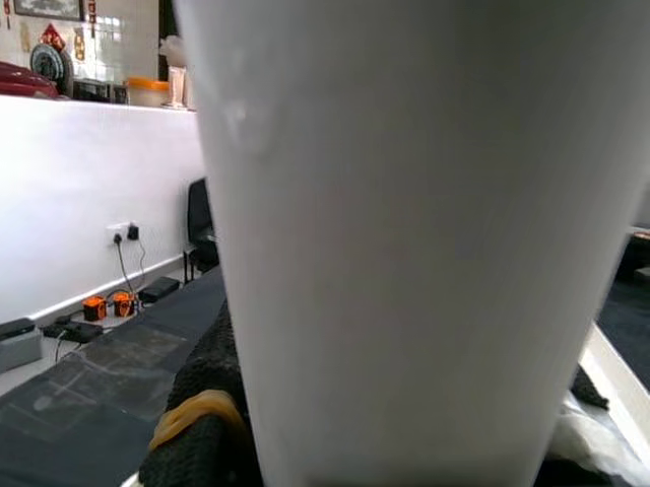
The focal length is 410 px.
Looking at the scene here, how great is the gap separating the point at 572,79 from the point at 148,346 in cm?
45.1

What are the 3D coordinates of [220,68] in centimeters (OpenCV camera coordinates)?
(-1.2, -1.9, 4.5)

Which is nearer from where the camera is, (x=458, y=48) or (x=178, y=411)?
(x=458, y=48)

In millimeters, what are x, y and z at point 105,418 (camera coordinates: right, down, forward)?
(-178, 144, 326)

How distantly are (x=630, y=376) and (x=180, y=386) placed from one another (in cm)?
50.3

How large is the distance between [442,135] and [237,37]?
0.94 inches

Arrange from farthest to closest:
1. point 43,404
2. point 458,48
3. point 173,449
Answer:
point 43,404
point 173,449
point 458,48

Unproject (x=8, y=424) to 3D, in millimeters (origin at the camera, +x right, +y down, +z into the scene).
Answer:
(-241, 140, 309)

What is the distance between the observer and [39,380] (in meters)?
0.354

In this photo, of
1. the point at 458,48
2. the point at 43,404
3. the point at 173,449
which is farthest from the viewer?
the point at 43,404

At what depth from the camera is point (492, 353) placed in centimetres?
5.0

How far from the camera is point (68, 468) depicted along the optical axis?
28.3cm

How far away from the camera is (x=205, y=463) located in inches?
2.42

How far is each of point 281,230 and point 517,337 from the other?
0.104 ft

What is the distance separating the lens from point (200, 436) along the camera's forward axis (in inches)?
2.50

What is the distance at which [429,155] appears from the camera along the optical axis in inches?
1.70

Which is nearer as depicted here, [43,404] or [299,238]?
[299,238]

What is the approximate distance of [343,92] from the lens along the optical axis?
4.2cm

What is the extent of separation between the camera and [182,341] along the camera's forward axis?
439mm

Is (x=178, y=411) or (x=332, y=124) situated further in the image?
(x=178, y=411)

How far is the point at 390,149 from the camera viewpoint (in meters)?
0.043
